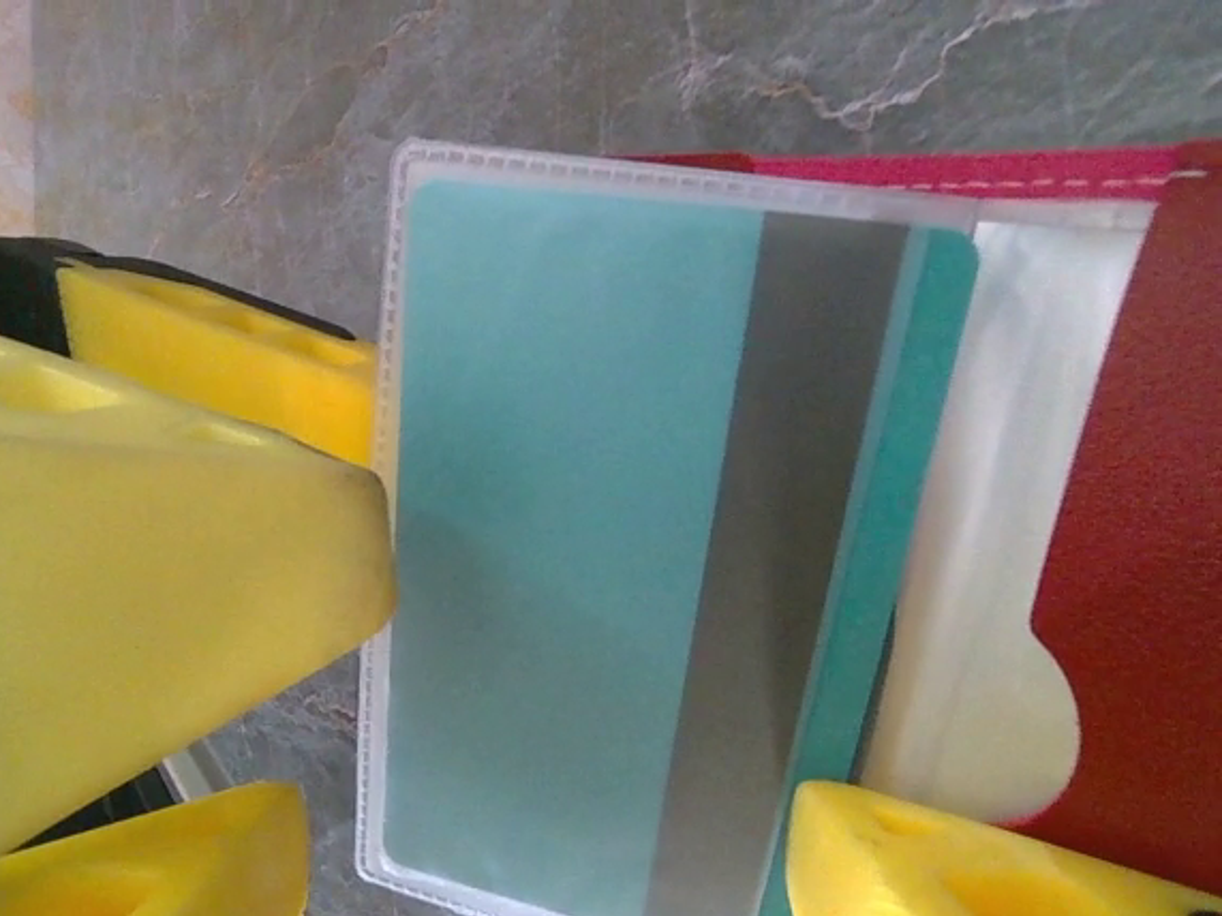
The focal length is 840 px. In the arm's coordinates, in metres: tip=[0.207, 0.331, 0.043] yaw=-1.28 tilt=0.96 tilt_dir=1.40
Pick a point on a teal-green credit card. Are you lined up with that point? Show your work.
Teal-green credit card: pixel (581, 538)
Spot straight below the gripper: (616, 797)
Gap right in the picture ≈ 0.000 m
Gap up in the picture ≈ 0.031 m
Picture right, in the arm's axes = (cos(yaw), sin(yaw)) = (cos(-1.28), sin(-1.28)) = (0.287, -0.958)
Picture up, in the arm's axes = (-sin(yaw), cos(yaw)) = (0.958, 0.287)
Move = gap right × picture right + gap up × picture up = 0.000 × (0.287, -0.958) + 0.031 × (0.958, 0.287) = (0.030, 0.009) m
New position = tip + move = (0.207, 0.331) + (0.030, 0.009) = (0.237, 0.340) m
Length of the move = √(0.030² + 0.009²) = 0.031 m
Lined up (within 0.02 m)? 0.031 ≥ 0.02, so no
